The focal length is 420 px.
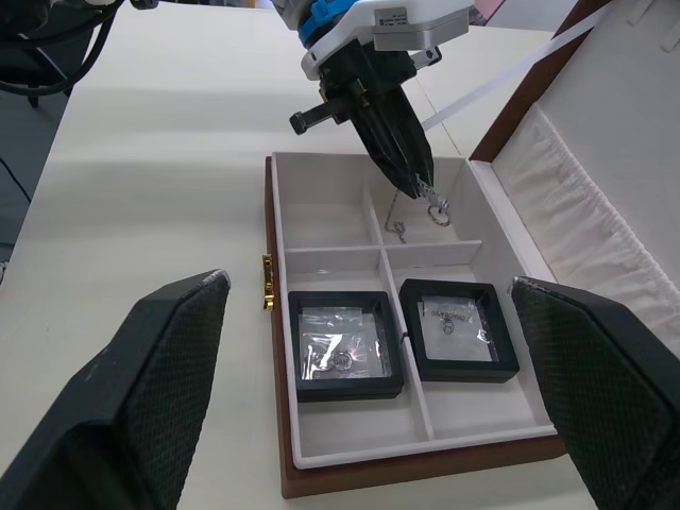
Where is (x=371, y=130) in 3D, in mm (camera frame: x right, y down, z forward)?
(21, -79, 273)

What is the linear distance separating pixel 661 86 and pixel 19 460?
0.993 feet

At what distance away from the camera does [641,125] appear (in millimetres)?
235

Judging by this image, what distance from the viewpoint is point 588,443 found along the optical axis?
0.242ft

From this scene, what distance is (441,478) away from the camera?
237 mm

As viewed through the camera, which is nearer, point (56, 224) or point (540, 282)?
point (540, 282)

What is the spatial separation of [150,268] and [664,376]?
303 millimetres

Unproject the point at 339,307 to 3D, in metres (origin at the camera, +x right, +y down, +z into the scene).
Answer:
(0.000, 0.039, 0.289)

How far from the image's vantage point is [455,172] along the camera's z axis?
0.355 metres

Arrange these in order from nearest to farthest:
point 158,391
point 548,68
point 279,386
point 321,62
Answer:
point 158,391 < point 279,386 < point 321,62 < point 548,68

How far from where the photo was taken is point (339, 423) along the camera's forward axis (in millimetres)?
248

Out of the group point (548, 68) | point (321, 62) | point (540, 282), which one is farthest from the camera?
point (548, 68)

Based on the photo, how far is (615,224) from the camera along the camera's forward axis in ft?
0.793

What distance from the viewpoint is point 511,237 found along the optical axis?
0.302 meters

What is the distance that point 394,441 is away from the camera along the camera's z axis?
246mm

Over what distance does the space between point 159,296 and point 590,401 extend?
80mm

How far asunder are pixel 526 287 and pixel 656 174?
0.188 m

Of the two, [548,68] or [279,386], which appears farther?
[548,68]

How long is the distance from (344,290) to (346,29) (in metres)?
0.171

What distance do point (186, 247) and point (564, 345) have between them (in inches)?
11.28

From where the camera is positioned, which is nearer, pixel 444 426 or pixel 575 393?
pixel 575 393

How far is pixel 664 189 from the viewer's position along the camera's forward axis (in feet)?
0.722

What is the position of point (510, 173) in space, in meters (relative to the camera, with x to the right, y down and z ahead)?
(0.136, -0.062, 0.330)
